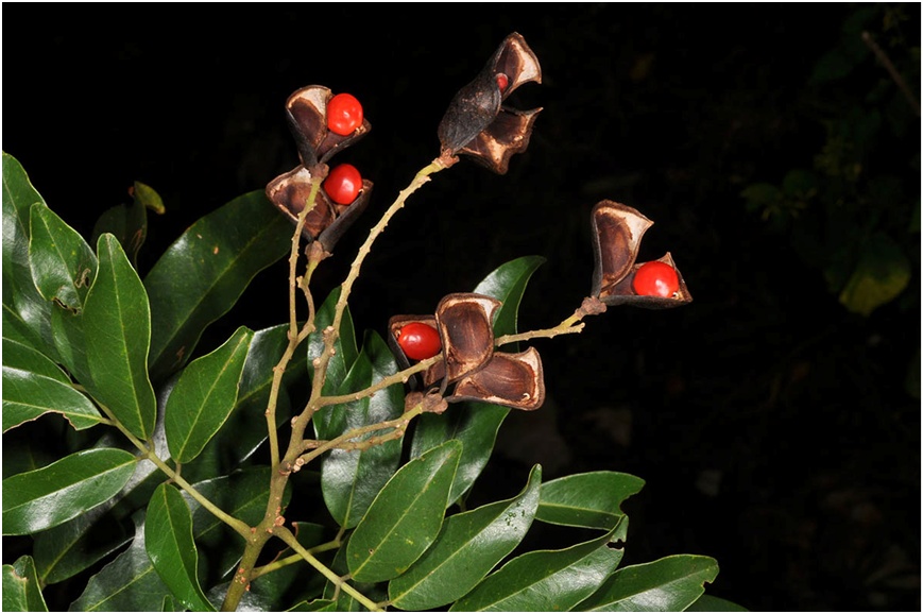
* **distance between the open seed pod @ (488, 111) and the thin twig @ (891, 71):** 14 in
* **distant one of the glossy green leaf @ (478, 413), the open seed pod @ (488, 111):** The glossy green leaf
